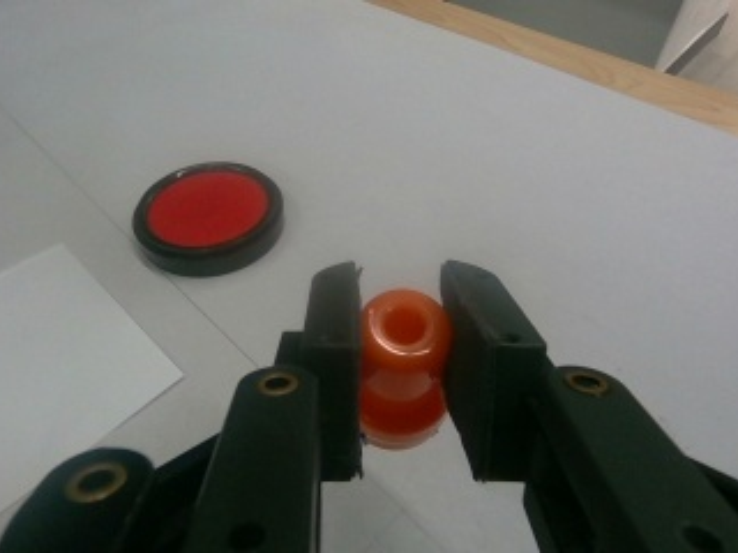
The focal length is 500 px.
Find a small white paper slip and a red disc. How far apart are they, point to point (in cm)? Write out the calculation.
Small white paper slip: at (12, 374), depth ~ 18.8 cm
Red disc: at (208, 208), depth ~ 23.4 cm
Gap across the image ~ 9.2 cm
Depth gap = 23.4 - 18.8 = 4.6 cm
Straight-line distance = sqrt(gap across the image**2 + depth gap**2) = sqrt(9.2**2 + 4.6**2) = 10.3 cm
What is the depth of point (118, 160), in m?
0.282
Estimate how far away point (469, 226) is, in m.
0.242
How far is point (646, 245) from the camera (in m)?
0.233
